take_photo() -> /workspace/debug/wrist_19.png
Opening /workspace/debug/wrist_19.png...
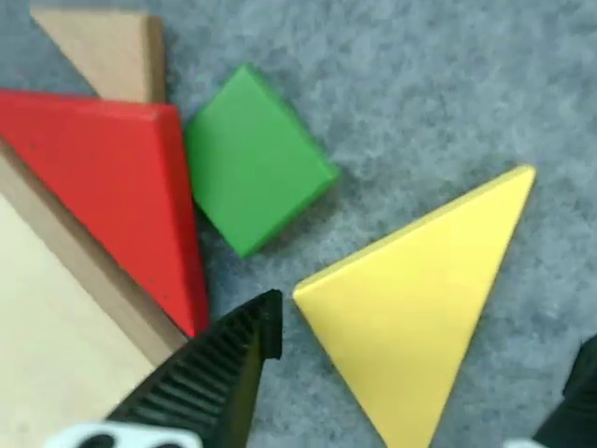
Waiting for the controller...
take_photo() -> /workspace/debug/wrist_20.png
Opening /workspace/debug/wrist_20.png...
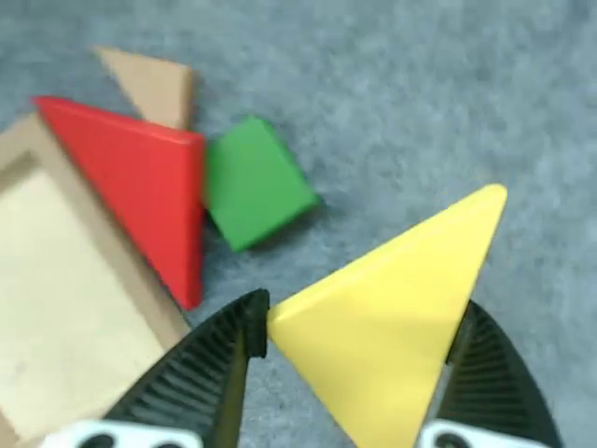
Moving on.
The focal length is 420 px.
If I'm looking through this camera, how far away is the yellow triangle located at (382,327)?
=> 4.3 inches
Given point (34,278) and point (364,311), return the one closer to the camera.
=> point (364,311)
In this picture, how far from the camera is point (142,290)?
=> 6.4 inches
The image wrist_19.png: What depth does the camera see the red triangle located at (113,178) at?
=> 4.3 inches
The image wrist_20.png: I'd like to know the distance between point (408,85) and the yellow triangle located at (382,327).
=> 2.9 inches
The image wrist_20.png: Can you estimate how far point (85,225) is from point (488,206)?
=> 5.5 inches
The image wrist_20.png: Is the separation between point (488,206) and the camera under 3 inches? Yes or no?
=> no
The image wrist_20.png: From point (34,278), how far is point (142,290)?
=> 1.9 inches
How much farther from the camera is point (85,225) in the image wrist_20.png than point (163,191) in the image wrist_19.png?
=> 2.1 inches
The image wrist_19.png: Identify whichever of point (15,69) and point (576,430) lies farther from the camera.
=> point (15,69)
